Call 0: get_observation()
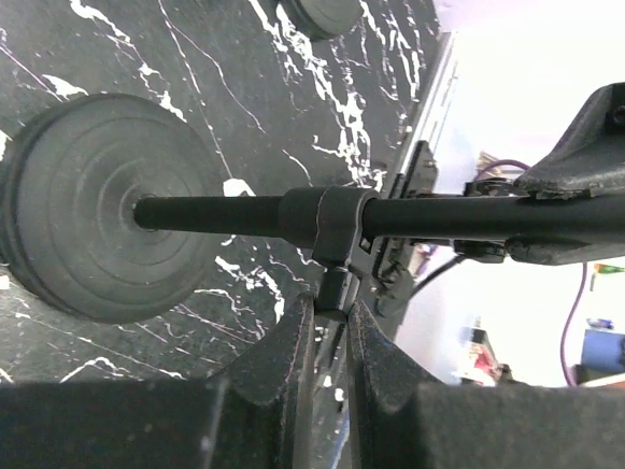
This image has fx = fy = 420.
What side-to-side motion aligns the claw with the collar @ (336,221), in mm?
2 millimeters to the right

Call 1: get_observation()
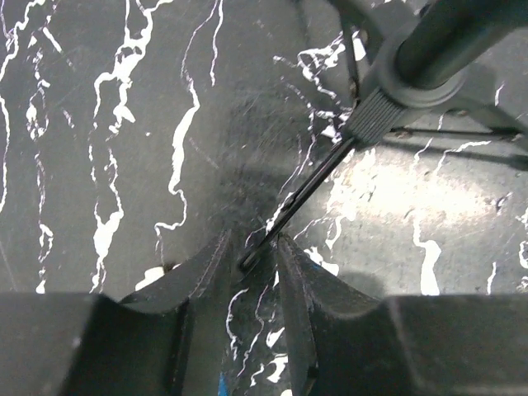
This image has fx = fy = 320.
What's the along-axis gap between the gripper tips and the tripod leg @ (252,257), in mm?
Around 7 millimeters

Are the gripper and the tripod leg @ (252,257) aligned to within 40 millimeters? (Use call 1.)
Yes

